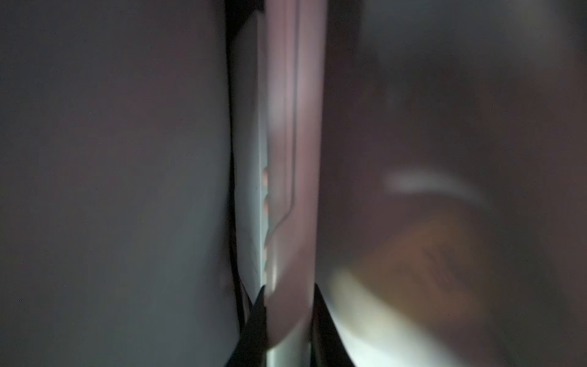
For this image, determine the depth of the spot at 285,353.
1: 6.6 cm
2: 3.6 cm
1: 6.6 cm
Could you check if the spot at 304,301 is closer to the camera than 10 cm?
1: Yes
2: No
1: Yes
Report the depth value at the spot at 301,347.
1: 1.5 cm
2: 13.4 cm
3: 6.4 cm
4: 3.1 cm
3: 6.4 cm
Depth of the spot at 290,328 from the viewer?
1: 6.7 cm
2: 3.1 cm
1: 6.7 cm
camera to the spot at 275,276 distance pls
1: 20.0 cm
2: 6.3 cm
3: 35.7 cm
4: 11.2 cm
2: 6.3 cm
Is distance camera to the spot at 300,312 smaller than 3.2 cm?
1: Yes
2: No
2: No
